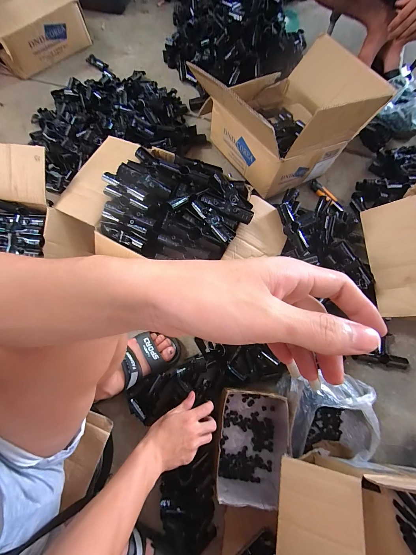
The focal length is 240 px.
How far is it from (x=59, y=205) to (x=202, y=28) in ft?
2.683

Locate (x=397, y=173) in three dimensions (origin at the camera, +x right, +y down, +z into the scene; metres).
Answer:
(0.625, -0.343, 0.794)

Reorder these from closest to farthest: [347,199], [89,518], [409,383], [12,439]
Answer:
[89,518], [12,439], [409,383], [347,199]

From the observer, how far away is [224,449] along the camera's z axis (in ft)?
1.914

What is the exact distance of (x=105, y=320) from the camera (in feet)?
0.535

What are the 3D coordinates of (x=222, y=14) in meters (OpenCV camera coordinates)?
(0.050, -0.885, 0.812)

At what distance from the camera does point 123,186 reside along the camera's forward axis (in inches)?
22.23

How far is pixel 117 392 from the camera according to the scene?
544mm

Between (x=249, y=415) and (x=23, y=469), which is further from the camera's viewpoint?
(x=249, y=415)

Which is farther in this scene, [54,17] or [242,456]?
[54,17]

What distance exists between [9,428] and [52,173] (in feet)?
2.440

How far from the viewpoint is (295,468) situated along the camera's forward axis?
18.37 inches

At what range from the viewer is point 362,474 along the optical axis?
0.440 meters

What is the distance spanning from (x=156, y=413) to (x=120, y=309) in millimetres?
475

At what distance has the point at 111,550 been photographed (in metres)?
0.281

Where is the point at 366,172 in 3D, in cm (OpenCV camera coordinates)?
(56.7, -37.8, 86.5)

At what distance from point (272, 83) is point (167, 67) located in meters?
0.463

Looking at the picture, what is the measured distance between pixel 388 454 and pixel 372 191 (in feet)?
2.462

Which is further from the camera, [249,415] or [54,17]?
[54,17]

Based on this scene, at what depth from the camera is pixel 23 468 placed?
340mm

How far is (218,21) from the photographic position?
2.715 feet

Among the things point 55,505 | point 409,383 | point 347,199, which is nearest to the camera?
point 55,505

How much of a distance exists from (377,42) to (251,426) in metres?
1.339
